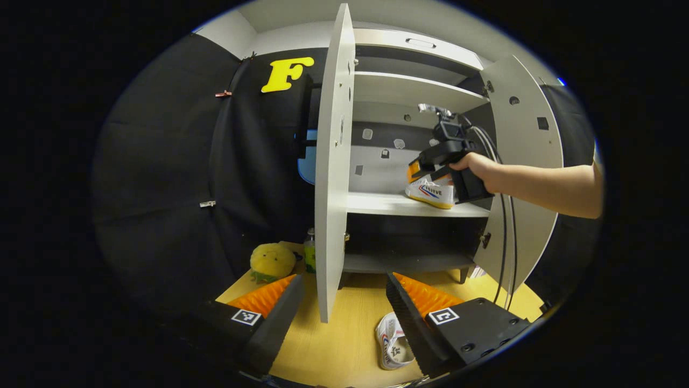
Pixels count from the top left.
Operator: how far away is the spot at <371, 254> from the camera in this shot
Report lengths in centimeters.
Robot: 52.7 centimeters.
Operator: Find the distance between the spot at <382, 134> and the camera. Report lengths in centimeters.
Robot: 63.8 centimeters.
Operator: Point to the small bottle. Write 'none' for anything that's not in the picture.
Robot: <309, 256>
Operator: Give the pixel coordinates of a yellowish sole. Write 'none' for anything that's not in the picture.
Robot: <435, 205>
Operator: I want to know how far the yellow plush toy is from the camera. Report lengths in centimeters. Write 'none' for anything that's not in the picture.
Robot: 49.5 centimeters.
